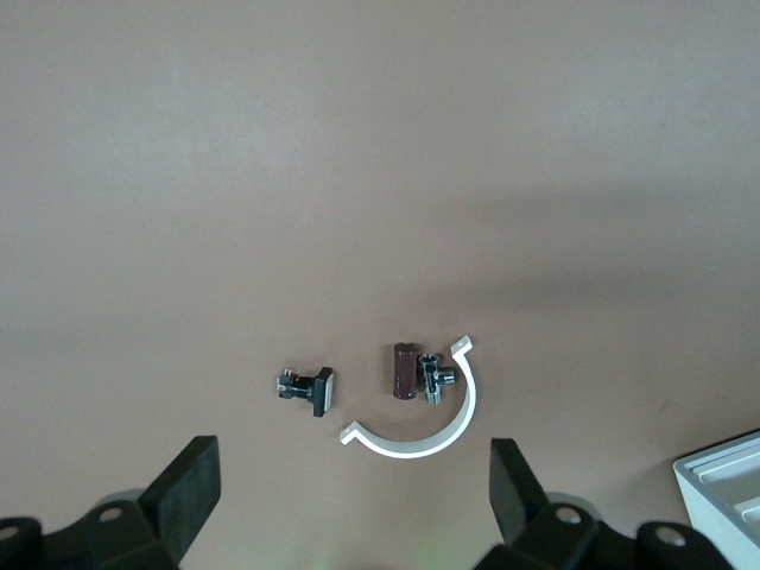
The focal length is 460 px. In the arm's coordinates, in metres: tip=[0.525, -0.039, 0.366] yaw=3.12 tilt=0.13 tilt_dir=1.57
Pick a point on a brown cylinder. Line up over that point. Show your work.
Brown cylinder: at (405, 380)
Spot straight below the gripper: (373, 273)
Error right in the picture ≈ 0.034 m
Error up in the picture ≈ -0.121 m
Picture right, in the arm's axes = (cos(yaw), sin(yaw)) = (cos(3.12), sin(3.12)) = (-1.000, 0.022)
Picture up, in the arm's axes = (-sin(yaw), cos(yaw)) = (-0.022, -1.000)
Move = error right * picture right + error up * picture up = 0.034 * (-1.000, 0.022) + (-0.121) * (-0.022, -1.000) = (-0.031, 0.122) m
Goal = tip + move = (0.525, -0.039) + (-0.031, 0.122) = (0.494, 0.083) m
Distance to move = sqrt((-0.031)^2 + 0.122^2) = 0.126 m
Lined up before the move (within 0.02 m)? 0.126 >= 0.02, so no
